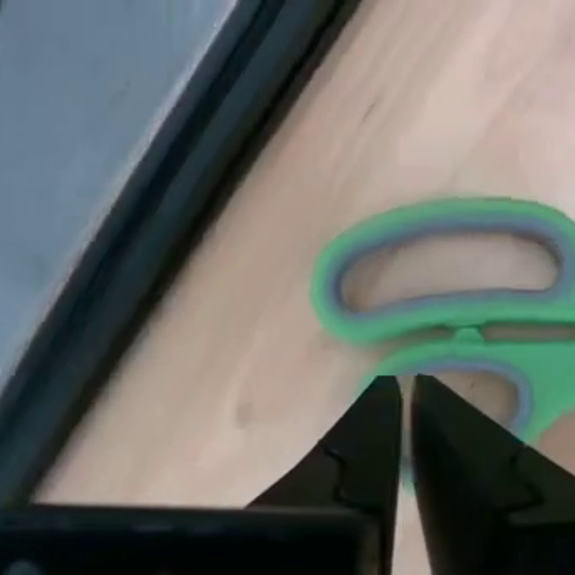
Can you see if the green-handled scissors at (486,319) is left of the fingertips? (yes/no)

no

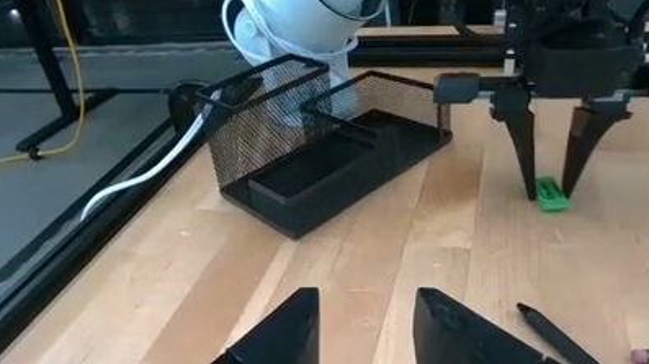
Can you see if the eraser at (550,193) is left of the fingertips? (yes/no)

no

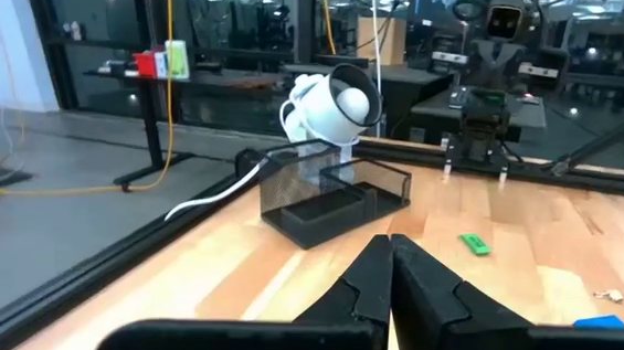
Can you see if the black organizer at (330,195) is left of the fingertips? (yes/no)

yes

